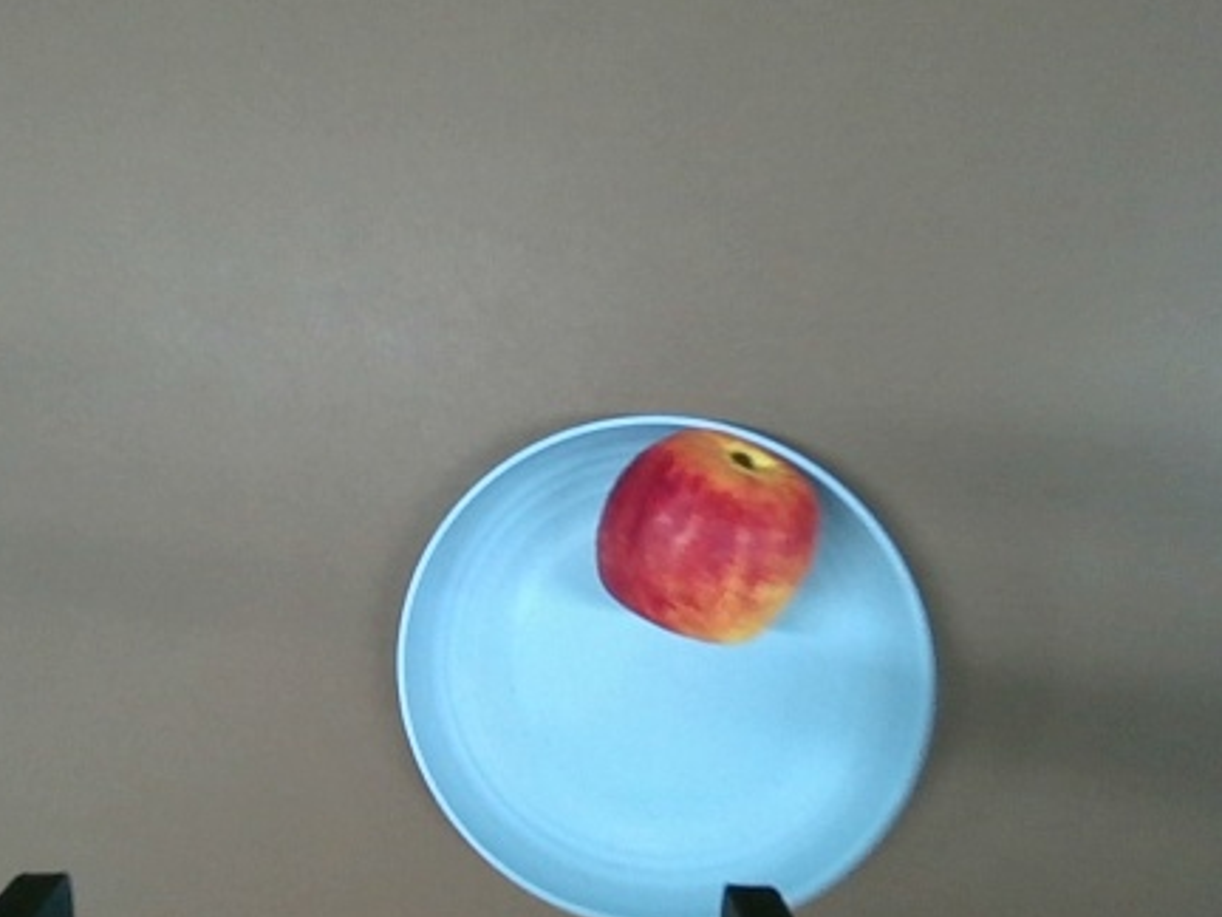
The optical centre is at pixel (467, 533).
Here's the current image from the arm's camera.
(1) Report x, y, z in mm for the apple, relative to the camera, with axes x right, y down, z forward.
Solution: 78, 0, 355
